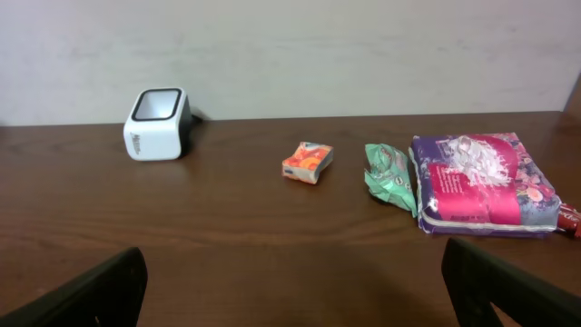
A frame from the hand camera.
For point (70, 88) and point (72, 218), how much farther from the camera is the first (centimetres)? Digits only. 22.2
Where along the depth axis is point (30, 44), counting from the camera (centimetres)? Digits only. 55.4
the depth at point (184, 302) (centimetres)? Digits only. 26.8
